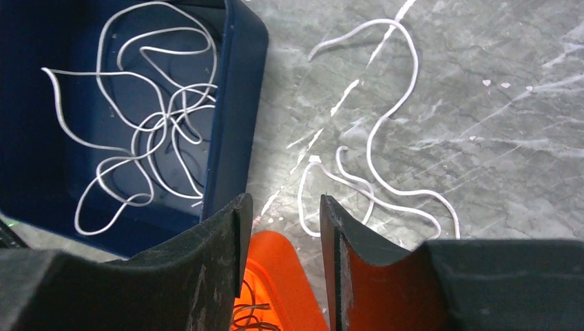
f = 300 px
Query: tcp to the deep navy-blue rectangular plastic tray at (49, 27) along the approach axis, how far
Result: 0.158 m more.
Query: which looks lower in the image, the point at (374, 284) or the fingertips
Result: The point at (374, 284) is lower in the image.
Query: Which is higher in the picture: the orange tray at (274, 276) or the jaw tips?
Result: The jaw tips are higher in the picture.
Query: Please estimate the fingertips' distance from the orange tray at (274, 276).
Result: About 0.067 m from the orange tray at (274, 276).
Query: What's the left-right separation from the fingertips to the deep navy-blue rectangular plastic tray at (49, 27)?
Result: Just about 0.197 m to the left.
